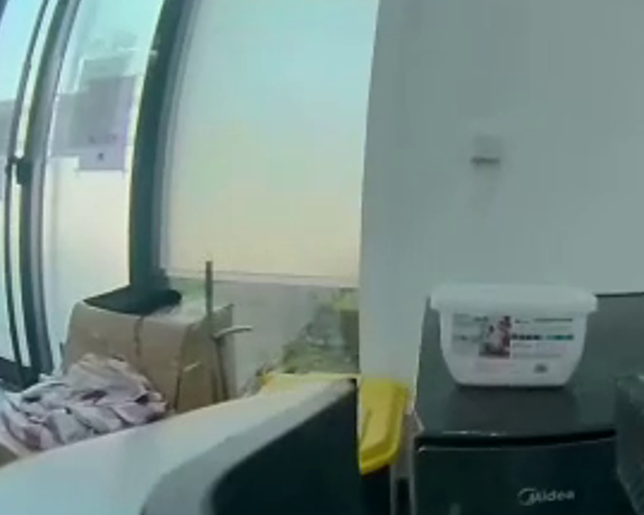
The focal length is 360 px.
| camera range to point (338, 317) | 147.6 cm |
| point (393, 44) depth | 102.7 cm |
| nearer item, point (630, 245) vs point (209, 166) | point (630, 245) |
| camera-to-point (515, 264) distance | 101.9 cm |
